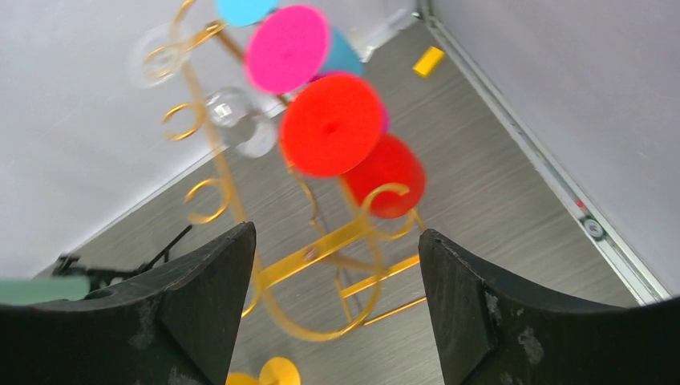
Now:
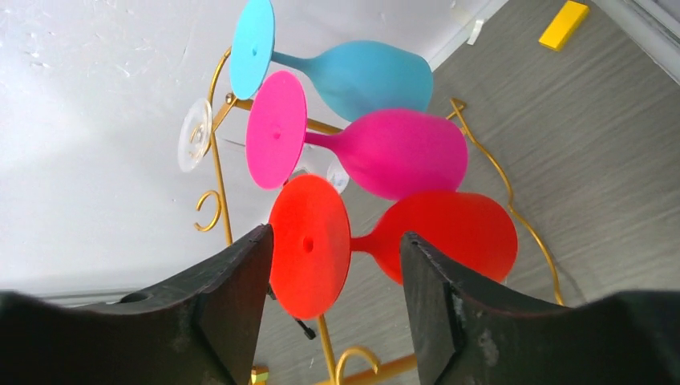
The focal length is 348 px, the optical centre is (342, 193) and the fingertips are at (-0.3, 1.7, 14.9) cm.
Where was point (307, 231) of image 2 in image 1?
[330, 120]
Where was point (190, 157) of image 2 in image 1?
[146, 76]
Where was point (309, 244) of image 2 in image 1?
[331, 128]
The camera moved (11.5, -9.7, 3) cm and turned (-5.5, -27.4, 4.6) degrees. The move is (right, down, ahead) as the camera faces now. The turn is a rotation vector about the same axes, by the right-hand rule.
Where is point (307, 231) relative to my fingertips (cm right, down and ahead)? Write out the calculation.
Same point in image 1: (330, 120)
Lens distortion: small
Corrected for the turn = (330, 120) rotated by (5.5, 27.4, -4.6) degrees = (501, 68)
Parallax in x = 501 − 307 = 194 px
Pixels from centre = 501 − 342 = 159 px
Depth = (focal length × move right − pixels from centre × move ahead) / parallax = (348 × 11.5 − 159 × 3) / 194 = (4002 − 477) / 194 = 3525 / 194 = 18.2 cm
Right of the camera = (x − centre x) × depth / focal length = (307 − 342) × 18.2 / 348 = -1.8 cm
Down from the camera = (y − centre y) × depth / focal length = (231 − 193) × 18.2 / 348 = 2.0 cm
Offset = (right, down, depth) − fingertips = (-1.8, 2.0, 18.2) − (-0.3, 1.7, 14.9) = (-1.5, 0.3, 3.3) cm
Would closing now pinch that exact spot? no
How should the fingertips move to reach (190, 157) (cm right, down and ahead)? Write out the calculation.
Same point in image 1: (146, 76)
Lens distortion: small
Corrected for the turn = (146, 76) rotated by (5.5, 27.4, -4.6) degrees = (318, 64)
Parallax in x = 318 − 190 = 128 px
Pixels from centre = 318 − 342 = -24 px
Depth = (focal length × move right − pixels from centre × move ahead) / parallax = (348 × 11.5 − (-24) × 3) / 128 = (4002 − (-72)) / 128 = 4074 / 128 = 31.8 cm
Right of the camera = (x − centre x) × depth / focal length = (190 − 342) × 31.8 / 348 = -13.9 cm
Down from the camera = (y − centre y) × depth / focal length = (157 − 193) × 31.8 / 348 = -3.3 cm
Offset = (right, down, depth) − fingertips = (-13.9, -3.3, 31.8) − (-0.3, 1.7, 14.9) = (-13.6, -5.0, 16.9) cm
Would closing now pinch that exact spot? no
